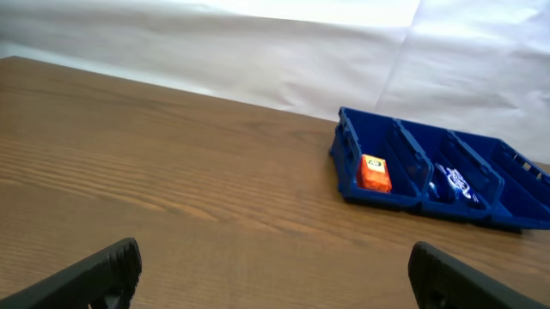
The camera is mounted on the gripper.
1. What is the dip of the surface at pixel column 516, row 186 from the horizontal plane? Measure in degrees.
86 deg
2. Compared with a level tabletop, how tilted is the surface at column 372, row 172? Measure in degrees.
14 deg
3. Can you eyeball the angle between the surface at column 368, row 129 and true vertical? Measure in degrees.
4 deg
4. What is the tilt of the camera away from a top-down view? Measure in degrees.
58 deg
